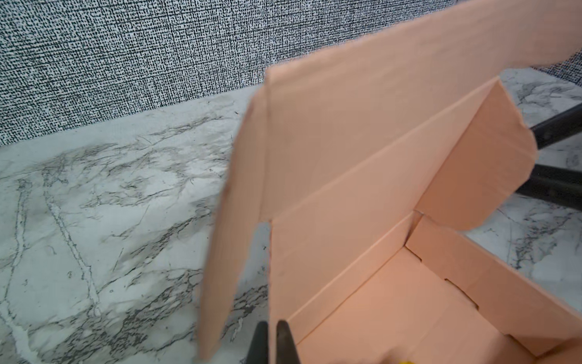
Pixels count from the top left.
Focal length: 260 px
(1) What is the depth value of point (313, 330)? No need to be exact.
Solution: Roughly 18 cm.
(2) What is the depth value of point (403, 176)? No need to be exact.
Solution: Roughly 13 cm.
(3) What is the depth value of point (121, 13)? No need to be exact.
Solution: Roughly 34 cm.
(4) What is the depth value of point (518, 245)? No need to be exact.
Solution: Roughly 24 cm.
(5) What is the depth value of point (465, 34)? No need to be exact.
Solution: Roughly 8 cm.
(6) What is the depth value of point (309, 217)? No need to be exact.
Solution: Roughly 9 cm.
